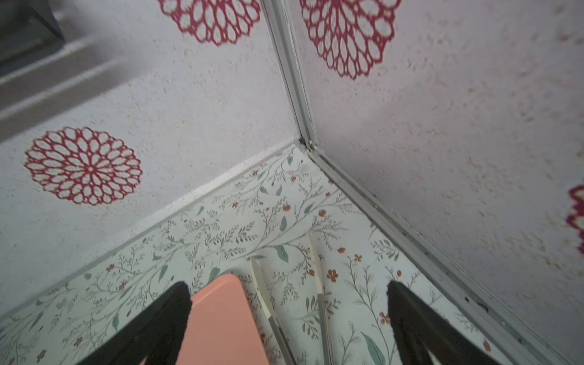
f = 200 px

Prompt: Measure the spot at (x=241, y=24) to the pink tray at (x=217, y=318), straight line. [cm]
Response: 49.3

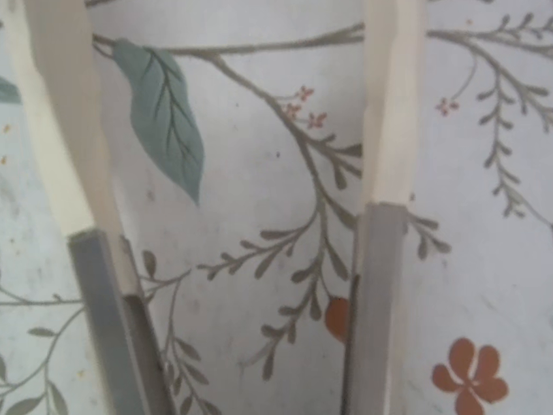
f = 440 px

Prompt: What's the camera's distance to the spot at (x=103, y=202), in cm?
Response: 10.4

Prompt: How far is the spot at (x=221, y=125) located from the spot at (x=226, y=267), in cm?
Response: 3.2

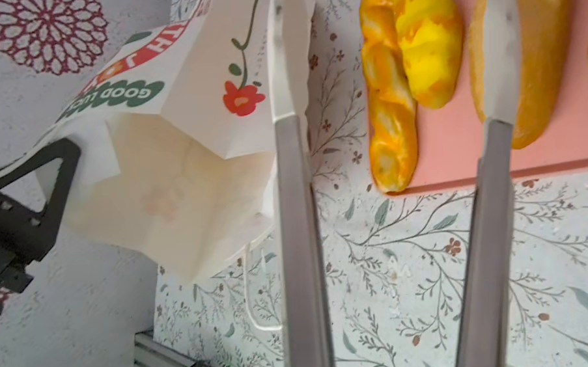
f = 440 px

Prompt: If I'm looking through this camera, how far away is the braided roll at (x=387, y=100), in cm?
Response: 40.1

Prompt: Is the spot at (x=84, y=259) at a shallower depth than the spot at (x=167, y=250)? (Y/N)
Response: N

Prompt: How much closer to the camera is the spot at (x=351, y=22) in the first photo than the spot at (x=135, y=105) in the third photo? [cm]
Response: 8.6

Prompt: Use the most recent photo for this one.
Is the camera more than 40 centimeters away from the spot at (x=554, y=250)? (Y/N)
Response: N

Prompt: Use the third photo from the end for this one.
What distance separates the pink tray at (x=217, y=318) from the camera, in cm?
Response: 30.7

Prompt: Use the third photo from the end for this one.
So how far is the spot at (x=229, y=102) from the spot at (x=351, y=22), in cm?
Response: 30.1

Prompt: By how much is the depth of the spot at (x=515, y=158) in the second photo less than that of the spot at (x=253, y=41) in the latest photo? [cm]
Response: 31.0

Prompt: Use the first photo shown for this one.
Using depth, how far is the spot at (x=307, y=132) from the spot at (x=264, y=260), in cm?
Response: 33.8

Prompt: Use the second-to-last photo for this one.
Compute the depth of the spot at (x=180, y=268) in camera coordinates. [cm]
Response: 10.1

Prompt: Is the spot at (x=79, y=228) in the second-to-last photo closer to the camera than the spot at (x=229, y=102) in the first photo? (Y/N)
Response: Y

